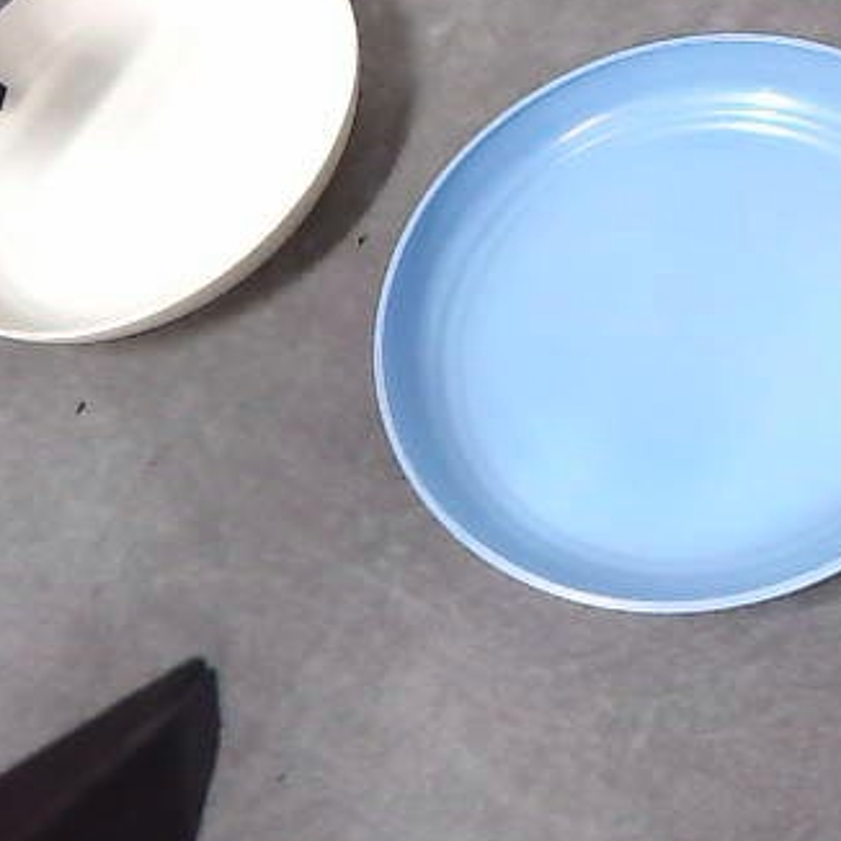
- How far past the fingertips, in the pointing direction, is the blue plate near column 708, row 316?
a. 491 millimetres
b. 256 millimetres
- b
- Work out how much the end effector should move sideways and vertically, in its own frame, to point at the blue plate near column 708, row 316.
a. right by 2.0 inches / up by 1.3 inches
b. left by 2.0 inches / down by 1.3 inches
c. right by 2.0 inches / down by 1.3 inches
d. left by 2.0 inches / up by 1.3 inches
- c
